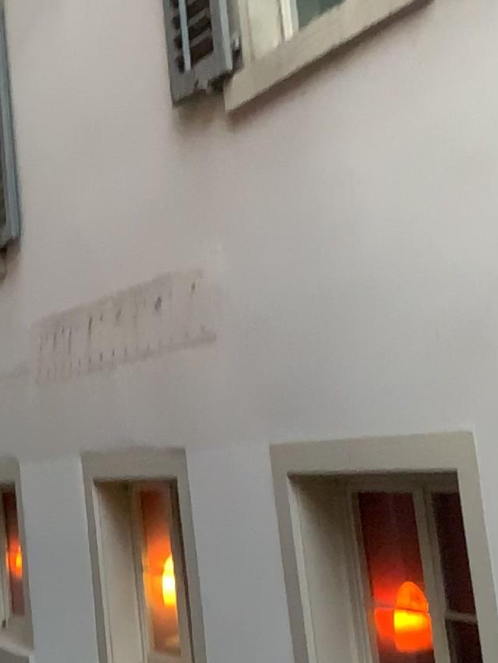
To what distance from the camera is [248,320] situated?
4.93 m

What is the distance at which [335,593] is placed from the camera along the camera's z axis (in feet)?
16.0

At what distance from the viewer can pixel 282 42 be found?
4.72 meters

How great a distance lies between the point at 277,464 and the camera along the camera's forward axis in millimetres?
4916

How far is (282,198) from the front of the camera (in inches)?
186

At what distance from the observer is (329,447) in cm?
462

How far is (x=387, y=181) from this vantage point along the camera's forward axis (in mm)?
4193

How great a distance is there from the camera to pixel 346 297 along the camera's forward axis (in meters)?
4.43
